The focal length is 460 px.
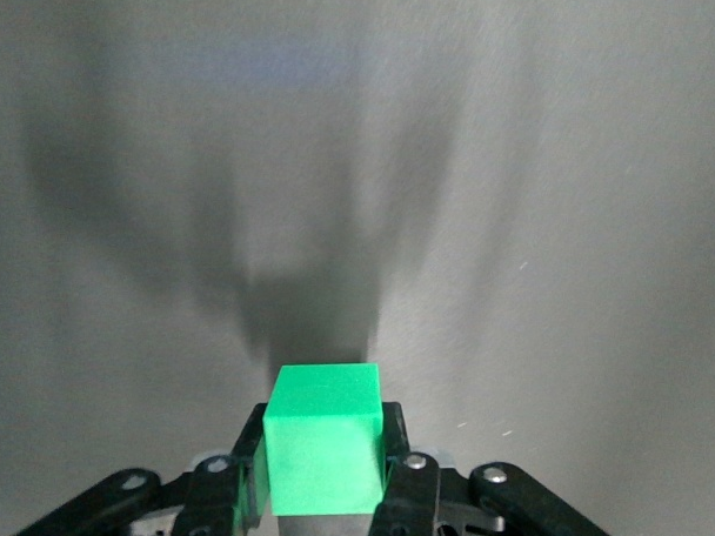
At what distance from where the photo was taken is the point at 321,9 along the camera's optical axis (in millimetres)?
141

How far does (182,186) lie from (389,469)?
0.113m

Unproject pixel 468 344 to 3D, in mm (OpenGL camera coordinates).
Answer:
(46, -32, -187)

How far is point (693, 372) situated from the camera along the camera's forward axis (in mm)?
200

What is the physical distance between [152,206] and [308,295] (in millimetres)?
64

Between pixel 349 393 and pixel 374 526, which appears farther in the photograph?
pixel 349 393

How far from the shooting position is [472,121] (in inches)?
6.13

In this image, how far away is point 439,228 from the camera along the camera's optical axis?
0.168 m

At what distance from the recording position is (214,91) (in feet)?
0.483

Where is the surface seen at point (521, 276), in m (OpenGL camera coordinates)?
(0.064, -0.003, -0.178)

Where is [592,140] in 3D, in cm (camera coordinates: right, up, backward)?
(8.3, 4.5, -16.0)

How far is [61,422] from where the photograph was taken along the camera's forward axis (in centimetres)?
18.8

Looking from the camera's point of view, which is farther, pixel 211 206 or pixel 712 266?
pixel 712 266

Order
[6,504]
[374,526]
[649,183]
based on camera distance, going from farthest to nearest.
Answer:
[6,504] > [649,183] > [374,526]

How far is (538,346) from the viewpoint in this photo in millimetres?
190

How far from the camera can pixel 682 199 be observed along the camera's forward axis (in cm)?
17.0

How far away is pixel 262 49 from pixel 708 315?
0.204 m

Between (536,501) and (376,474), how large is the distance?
0.171 feet

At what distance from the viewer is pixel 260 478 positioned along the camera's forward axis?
13.4cm

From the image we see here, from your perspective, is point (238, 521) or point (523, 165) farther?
point (523, 165)

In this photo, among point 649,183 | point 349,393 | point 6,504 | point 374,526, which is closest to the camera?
point 374,526

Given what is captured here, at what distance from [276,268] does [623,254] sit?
13.4cm

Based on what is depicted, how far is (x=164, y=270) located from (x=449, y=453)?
5.79 inches
